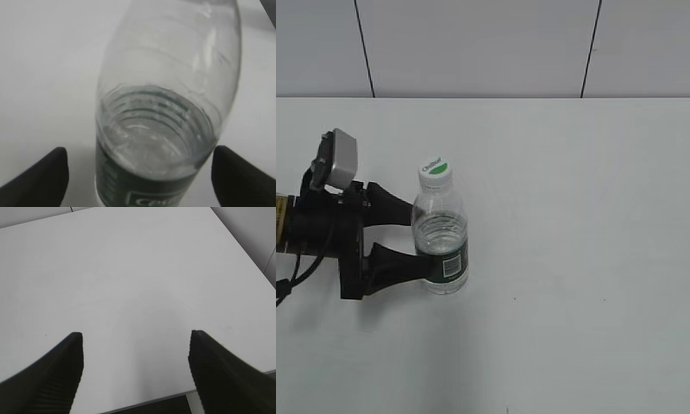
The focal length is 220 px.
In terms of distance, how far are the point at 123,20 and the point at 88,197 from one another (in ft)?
0.957

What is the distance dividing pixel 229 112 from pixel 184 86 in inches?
2.25

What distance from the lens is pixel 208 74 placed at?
0.288m

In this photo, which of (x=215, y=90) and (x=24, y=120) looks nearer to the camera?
(x=24, y=120)

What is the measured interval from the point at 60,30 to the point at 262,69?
0.288 metres

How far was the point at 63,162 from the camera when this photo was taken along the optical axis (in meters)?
0.112

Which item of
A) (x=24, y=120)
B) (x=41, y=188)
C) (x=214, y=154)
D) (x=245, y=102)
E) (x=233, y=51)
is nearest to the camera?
(x=41, y=188)

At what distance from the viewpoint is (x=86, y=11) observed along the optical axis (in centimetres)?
37.3

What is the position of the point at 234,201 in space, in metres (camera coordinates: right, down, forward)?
(0.041, 0.042, 0.098)

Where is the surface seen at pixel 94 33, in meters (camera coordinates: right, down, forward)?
(-0.063, -0.103, 0.326)

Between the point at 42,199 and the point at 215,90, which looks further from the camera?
the point at 215,90

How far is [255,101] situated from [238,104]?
22 mm

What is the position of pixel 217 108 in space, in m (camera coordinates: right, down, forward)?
(0.085, 0.005, 0.243)

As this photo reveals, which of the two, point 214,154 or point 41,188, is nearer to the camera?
point 41,188

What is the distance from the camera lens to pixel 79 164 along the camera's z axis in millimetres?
177

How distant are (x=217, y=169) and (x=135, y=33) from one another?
0.888 feet

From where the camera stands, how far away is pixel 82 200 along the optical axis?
0.157 metres

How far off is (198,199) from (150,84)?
0.436 feet

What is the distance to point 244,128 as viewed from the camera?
22.5cm

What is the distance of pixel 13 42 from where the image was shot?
286 mm

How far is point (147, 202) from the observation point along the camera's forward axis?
10.6 centimetres

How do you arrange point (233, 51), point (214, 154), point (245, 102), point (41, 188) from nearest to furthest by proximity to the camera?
point (41, 188) → point (214, 154) → point (245, 102) → point (233, 51)

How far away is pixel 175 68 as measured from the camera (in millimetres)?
289
